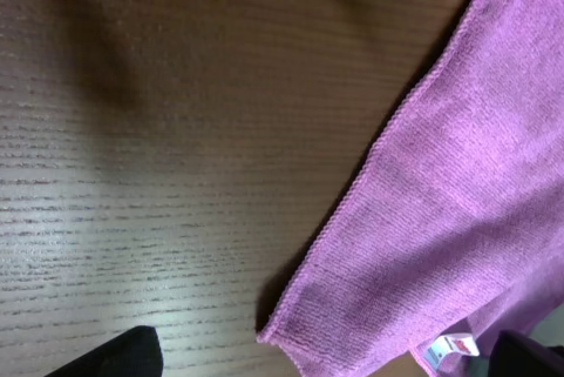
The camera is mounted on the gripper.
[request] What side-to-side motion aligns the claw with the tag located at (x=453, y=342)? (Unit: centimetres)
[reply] 9.1 centimetres to the right
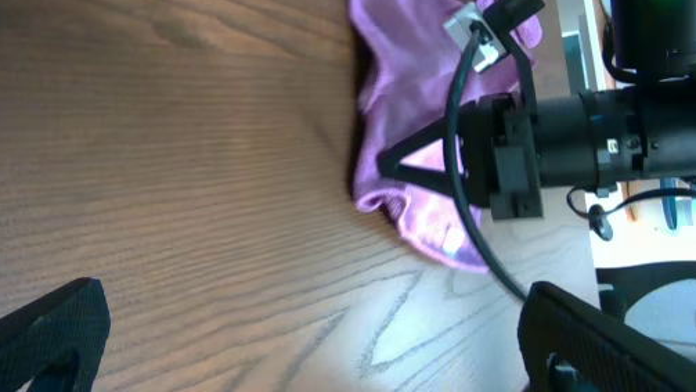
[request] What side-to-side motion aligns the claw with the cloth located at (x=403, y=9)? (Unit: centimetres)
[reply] 8.2 centimetres to the right
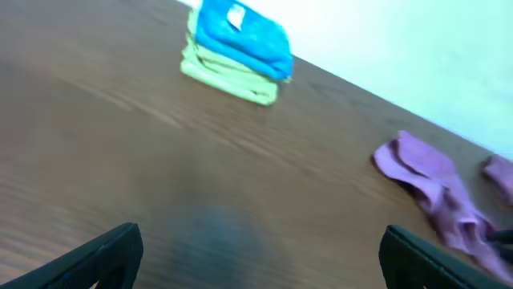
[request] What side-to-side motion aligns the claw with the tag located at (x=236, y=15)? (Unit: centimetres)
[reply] 3.2 centimetres to the left
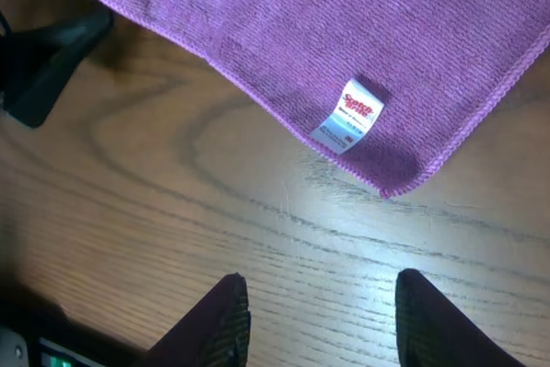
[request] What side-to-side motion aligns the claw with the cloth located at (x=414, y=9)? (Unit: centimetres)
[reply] 4.5 centimetres to the right
